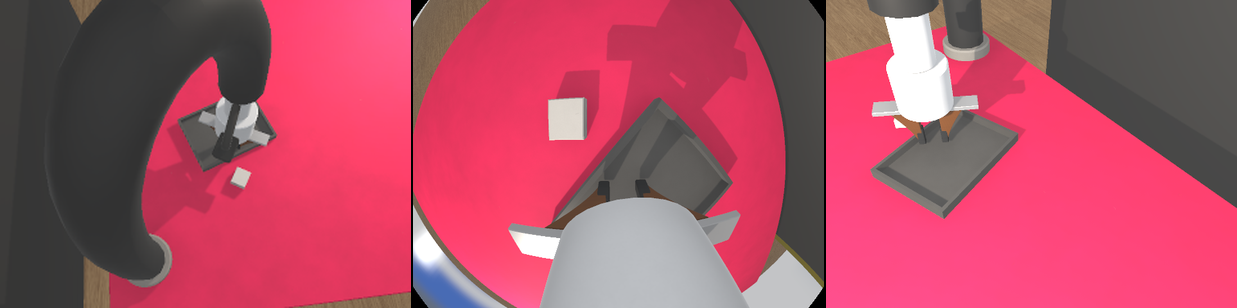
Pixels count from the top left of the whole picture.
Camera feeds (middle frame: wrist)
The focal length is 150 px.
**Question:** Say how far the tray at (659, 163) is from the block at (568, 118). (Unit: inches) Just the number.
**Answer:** 3.4

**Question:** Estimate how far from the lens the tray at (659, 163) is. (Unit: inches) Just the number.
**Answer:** 5.3

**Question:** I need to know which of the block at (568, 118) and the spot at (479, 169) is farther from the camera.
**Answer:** spot at (479, 169)

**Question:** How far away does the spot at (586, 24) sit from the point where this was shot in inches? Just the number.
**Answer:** 4.0

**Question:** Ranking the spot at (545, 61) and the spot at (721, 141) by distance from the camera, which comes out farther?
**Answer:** spot at (721, 141)

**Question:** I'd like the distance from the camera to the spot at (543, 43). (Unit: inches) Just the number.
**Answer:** 4.1

